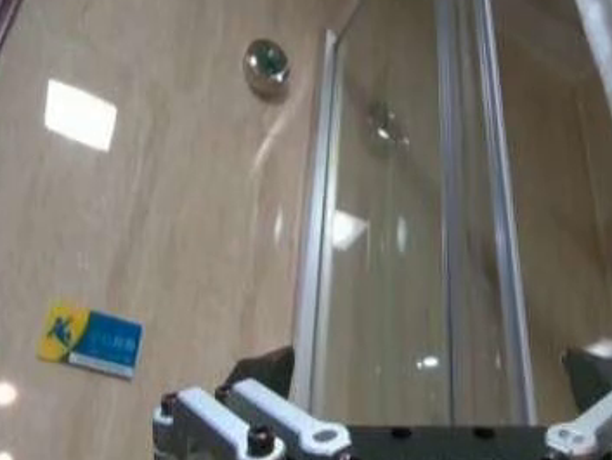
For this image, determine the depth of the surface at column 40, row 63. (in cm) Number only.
95.1
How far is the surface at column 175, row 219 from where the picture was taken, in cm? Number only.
95.2
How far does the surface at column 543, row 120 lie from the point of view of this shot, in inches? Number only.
58.9
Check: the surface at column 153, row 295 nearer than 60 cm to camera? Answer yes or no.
No
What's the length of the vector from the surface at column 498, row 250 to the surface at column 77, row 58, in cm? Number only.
73.3
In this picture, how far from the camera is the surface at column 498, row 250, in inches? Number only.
22.7
